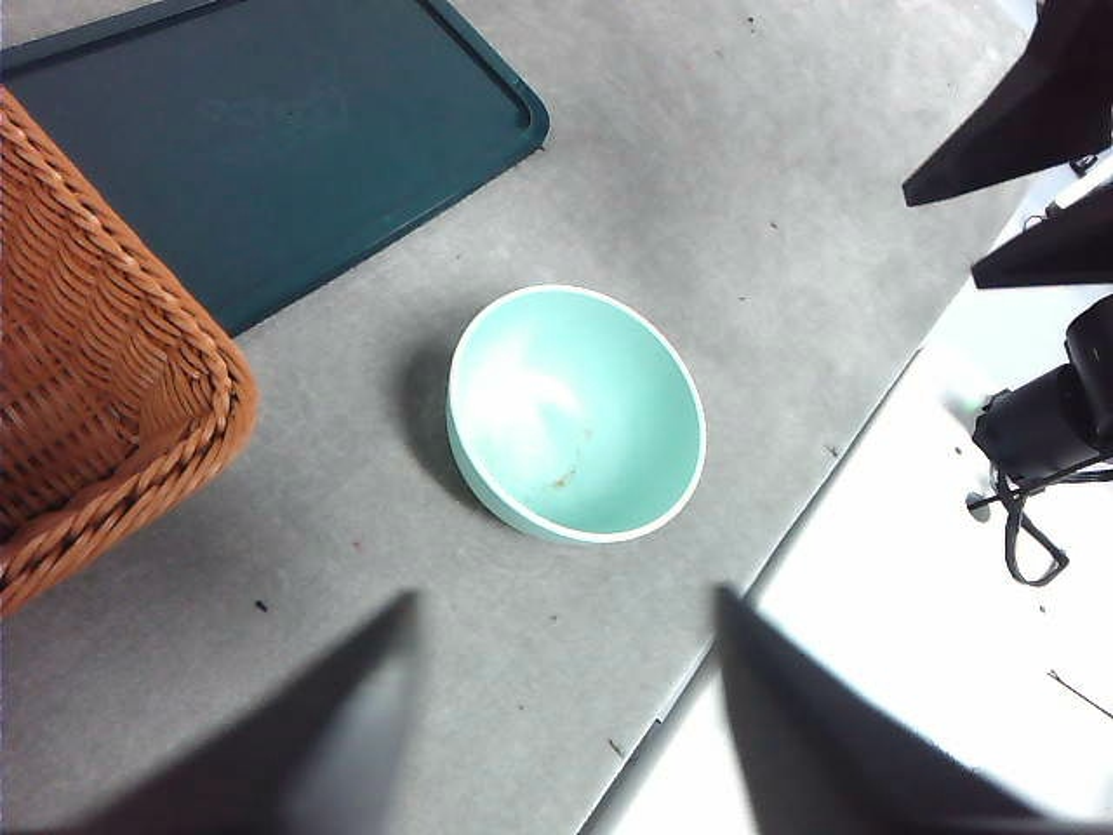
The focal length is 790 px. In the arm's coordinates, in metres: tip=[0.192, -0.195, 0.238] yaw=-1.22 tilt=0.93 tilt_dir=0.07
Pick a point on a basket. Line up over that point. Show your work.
Basket: at (87, 348)
Spot straight below the gripper: (376, 764)
Error right in the image ≈ -0.128 m
Error up in the image ≈ 0.136 m
Image right, in the arm's axes = (cos(yaw), sin(yaw)) = (cos(-1.22), sin(-1.22)) = (0.344, -0.939)
Image up, in the arm's axes = (-sin(yaw), cos(yaw)) = (0.939, 0.344)
Move = error right × image right + error up × image up = -0.128 × (0.344, -0.939) + 0.136 × (0.939, 0.344) = (0.084, 0.167) m
Target = tip + move = (0.192, -0.195) + (0.084, 0.167) = (0.276, -0.028) m
Distance to move = √(0.084² + 0.167²) = 0.187 m
Lined up already (within 0.02 m)? 0.187 ≥ 0.02, so no
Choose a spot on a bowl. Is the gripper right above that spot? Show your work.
Bowl: at (578, 416)
Spot straight below the gripper: (376, 764)
Error right in the image ≈ 0.082 m
Error up in the image ≈ 0.166 m
Image right, in the arm's axes = (cos(yaw), sin(yaw)) = (cos(-1.22), sin(-1.22)) = (0.344, -0.939)
Image up, in the arm's axes = (-sin(yaw), cos(yaw)) = (0.939, 0.344)
Move = error right × image right + error up × image up = 0.082 × (0.344, -0.939) + 0.166 × (0.939, 0.344) = (0.184, -0.020) m
Target = tip + move = (0.192, -0.195) + (0.184, -0.020) = (0.376, -0.215) m
Distance to move = √(0.184² + (-0.020)²) = 0.185 m
Lined up (within 0.02 m)? 0.185 ≥ 0.02, so no
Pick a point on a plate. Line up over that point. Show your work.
Plate: at (263, 141)
Spot straight below the gripper: (376, 764)
Error right in the image ≈ -0.090 m
Error up in the image ≈ 0.277 m
Image right, in the arm's axes = (cos(yaw), sin(yaw)) = (cos(-1.22), sin(-1.22)) = (0.344, -0.939)
Image up, in the arm's axes = (-sin(yaw), cos(yaw)) = (0.939, 0.344)
Move = error right × image right + error up × image up = -0.090 × (0.344, -0.939) + 0.277 × (0.939, 0.344) = (0.229, 0.180) m
Target = tip + move = (0.192, -0.195) + (0.229, 0.180) = (0.421, -0.015) m
Distance to move = √(0.229² + 0.180²) = 0.291 m
Lined up already (within 0.02 m)? 0.291 ≥ 0.02, so no
